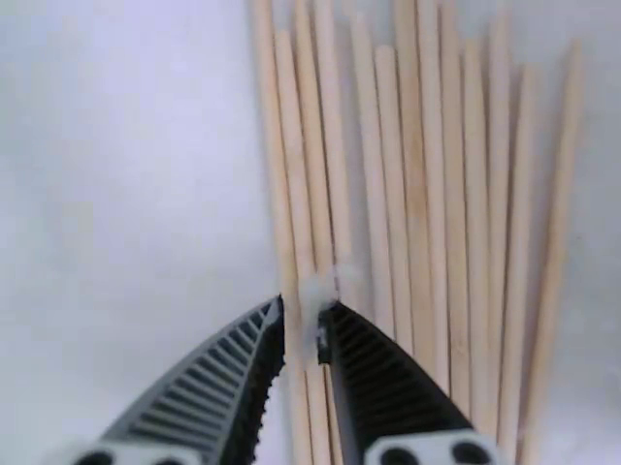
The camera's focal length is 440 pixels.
Between the surface at (363,378) and the surface at (600,144), how much farther out is the latter?

Along the optical axis, the surface at (600,144) is offset behind the surface at (363,378) by 1.0in.

Between the surface at (408,389) and the surface at (112,254), how much farther out is the latter?

Along the optical axis, the surface at (112,254) is offset behind the surface at (408,389) by 1.9in.

More than 9in between the camera and the surface at (30,92)? Answer yes or no.

No.

i need the depth for the surface at (155,273)

The camera depth at the surface at (155,273) is 5.5in.

depth from camera for the surface at (31,64)

Relative to the camera, the surface at (31,64) sits at a depth of 5.2in.

